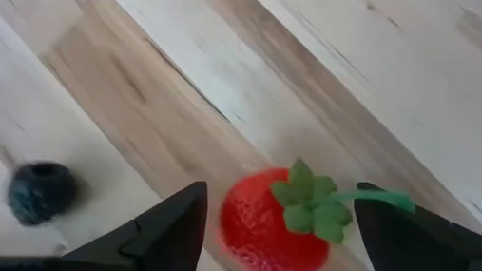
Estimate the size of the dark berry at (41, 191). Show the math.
Real size: about 2.2 cm
Opposite edges: (28, 164), (53, 216)
Size in the image = sqrt((53 - 28)^2 + (216 - 164)^2) = 58 px
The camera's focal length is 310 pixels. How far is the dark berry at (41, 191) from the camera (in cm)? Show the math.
Distance from the camera = focal length * real size / size in the image = 310 * 2.2 / 58 = 11.8 cm
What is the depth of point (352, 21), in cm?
12.8
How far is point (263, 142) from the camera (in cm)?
12.8
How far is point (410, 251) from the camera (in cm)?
7.5
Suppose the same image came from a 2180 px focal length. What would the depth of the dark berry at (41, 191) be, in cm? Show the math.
Distance from the camera = focal length * real size / size in the image = 2180 * 2.2 / 58 = 82.7 cm
